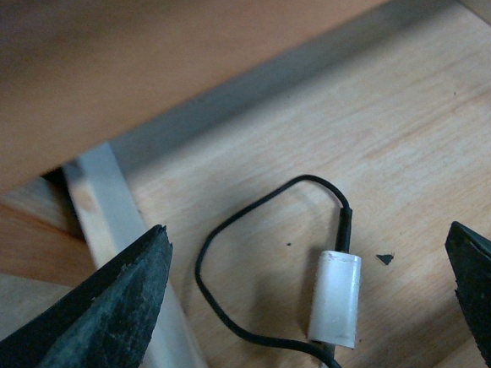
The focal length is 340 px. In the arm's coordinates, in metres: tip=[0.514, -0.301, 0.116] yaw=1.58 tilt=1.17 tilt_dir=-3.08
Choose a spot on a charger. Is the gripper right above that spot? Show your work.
Charger: at (335, 296)
Going straight down, the gripper lands at: (304, 332)
Offset right in the picture: about 0.017 m
Offset up in the picture: about 0.010 m
Picture right, in the arm's axes = (cos(yaw), sin(yaw)) = (cos(1.58), sin(1.58)) = (-0.009, 1.000)
Picture up, in the arm's axes = (-sin(yaw), cos(yaw)) = (-1.000, -0.009)
Move = offset right * picture right + offset up * picture up = 0.017 * (-0.009, 1.000) + 0.010 * (-1.000, -0.009) = (-0.010, 0.017) m
New position = tip + move = (0.514, -0.301) + (-0.010, 0.017) = (0.504, -0.284) m
Distance to move = sqrt((-0.010)^2 + 0.017^2) = 0.01972 m
Lined up (within 0.02 m)? 0.01972 < 0.02, so yes
